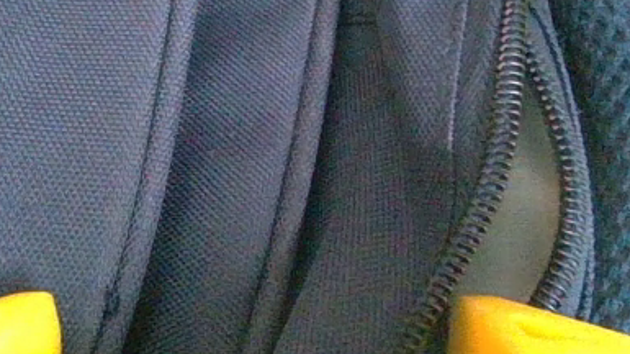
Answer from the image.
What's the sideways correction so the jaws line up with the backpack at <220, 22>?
Left: 0.6 cm
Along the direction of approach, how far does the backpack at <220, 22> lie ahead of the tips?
About 4.0 cm
